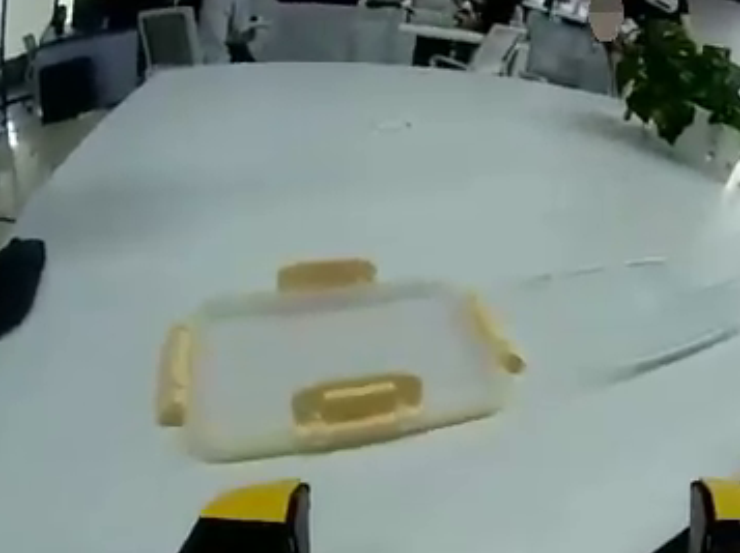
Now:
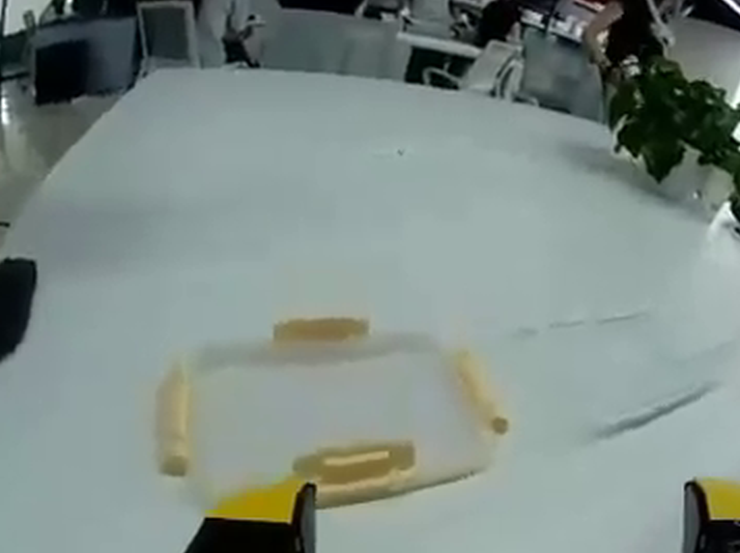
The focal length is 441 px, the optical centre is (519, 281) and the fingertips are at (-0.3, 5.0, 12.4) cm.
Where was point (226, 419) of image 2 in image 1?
[227, 367]
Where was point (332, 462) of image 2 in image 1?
[334, 396]
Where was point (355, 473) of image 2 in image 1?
[359, 409]
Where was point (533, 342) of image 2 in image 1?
[546, 288]
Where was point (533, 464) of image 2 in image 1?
[549, 407]
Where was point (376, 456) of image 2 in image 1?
[380, 388]
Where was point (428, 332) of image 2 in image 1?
[436, 279]
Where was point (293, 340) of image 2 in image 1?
[298, 289]
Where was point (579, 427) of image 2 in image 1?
[595, 369]
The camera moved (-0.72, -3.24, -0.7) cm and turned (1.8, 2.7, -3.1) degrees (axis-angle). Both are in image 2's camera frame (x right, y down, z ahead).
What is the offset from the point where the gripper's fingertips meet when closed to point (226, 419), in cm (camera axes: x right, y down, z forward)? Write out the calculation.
In image 1: (227, 367)
Lens distortion: too large to triangulate
Depth ≈ 19.6 cm
Right of the camera ≈ -16.3 cm
Down from the camera ≈ 7.7 cm
Offset = (right, down, depth) − fingertips = (-16.3, 7.7, 19.6) − (-0.3, 5.0, 12.4) = (-16.0, 2.7, 7.2) cm
Would the fingertips close on that exact spot? no
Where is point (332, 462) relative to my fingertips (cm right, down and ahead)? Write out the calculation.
In image 1: (334, 396)
Lens distortion: too large to triangulate
Depth ≈ 17.6 cm
Right of the camera ≈ -8.6 cm
Down from the camera ≈ 8.3 cm
Offset = (right, down, depth) − fingertips = (-8.6, 8.3, 17.6) − (-0.3, 5.0, 12.4) = (-8.3, 3.3, 5.2) cm
Would the fingertips close on that exact spot? no
